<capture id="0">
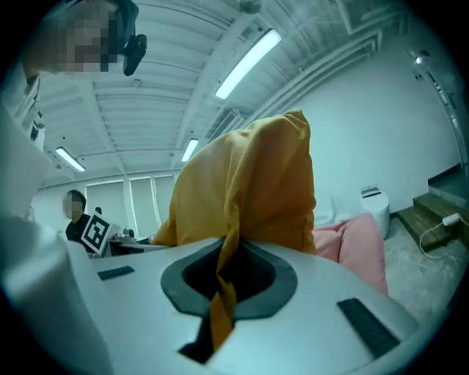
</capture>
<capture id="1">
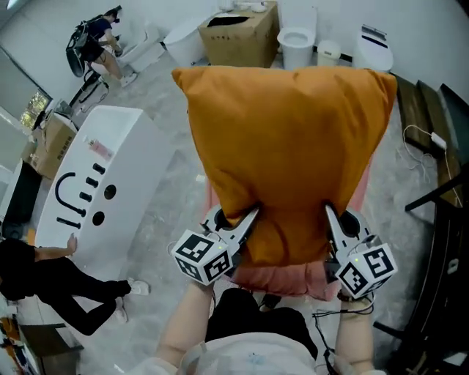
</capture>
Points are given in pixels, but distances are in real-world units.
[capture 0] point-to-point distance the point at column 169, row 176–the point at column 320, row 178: 15.3 ft
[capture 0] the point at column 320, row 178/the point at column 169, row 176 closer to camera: The point at column 320, row 178
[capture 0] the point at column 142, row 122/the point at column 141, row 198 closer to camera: The point at column 142, row 122
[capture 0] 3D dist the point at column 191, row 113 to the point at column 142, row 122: 3.5 ft
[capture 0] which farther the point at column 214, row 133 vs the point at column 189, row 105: The point at column 214, row 133
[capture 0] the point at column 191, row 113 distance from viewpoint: 5.7 ft
